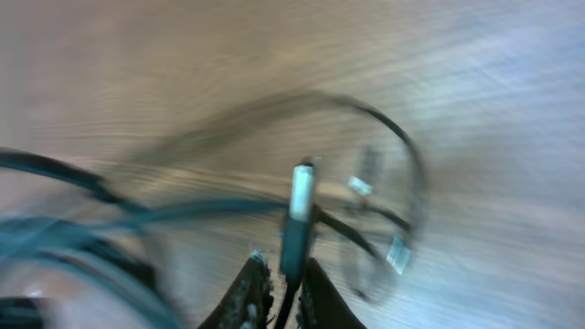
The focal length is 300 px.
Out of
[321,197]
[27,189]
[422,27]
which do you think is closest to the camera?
[422,27]

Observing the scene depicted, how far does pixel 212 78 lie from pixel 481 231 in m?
0.292

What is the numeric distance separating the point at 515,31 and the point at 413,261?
0.175m

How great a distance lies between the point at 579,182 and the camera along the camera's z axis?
0.585 ft

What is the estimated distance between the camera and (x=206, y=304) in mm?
369

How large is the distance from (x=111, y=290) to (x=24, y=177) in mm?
331

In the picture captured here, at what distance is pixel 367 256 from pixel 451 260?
2.50 inches

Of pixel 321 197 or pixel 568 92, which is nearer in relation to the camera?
pixel 568 92

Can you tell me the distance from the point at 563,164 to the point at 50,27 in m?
0.750

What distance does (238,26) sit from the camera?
307mm

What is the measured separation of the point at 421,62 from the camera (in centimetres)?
21.9

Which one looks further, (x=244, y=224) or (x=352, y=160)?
(x=244, y=224)

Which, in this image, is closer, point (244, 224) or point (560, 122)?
point (560, 122)

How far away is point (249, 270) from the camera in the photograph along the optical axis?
0.260 ft

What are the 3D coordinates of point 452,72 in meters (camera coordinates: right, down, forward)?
(0.116, -0.064, 0.209)

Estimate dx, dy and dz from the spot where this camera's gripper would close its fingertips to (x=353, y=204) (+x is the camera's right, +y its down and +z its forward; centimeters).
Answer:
(5.5, 0.1, 16.1)

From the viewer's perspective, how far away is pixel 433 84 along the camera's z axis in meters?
0.216

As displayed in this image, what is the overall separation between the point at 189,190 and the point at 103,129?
216 millimetres

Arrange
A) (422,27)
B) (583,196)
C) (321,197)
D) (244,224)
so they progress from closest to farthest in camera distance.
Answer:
(583,196), (422,27), (321,197), (244,224)

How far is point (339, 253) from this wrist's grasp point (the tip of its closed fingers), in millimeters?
184

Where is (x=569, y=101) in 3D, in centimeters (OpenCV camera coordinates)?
(16.9, -3.7, 17.8)

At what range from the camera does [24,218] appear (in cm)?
61.3

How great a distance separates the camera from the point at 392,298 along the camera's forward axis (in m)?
0.244

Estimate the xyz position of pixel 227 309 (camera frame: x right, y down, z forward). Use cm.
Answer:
(-1.3, 3.1, 6.2)

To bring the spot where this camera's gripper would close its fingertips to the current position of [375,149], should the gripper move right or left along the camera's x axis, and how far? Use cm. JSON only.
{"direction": "right", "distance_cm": 7.0}

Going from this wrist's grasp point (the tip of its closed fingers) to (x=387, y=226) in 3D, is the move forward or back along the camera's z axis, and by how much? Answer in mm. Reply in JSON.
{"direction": "forward", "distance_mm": 147}

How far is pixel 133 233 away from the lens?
0.435 meters
